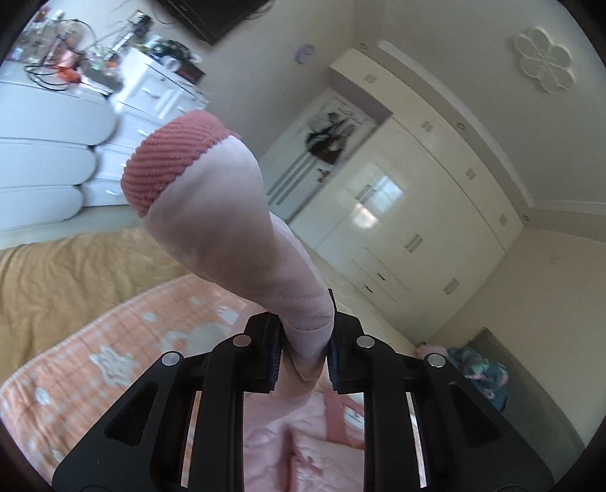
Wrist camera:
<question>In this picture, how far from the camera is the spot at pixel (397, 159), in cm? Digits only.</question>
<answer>240.7</answer>
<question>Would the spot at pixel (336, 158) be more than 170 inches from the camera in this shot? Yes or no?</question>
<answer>no</answer>
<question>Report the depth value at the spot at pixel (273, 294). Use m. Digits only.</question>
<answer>0.069</answer>
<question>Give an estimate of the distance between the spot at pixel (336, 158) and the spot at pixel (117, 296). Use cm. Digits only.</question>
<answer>298.9</answer>
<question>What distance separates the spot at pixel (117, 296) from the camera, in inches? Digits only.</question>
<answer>12.3</answer>
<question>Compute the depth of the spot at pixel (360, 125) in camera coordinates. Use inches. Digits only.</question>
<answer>112.5</answer>
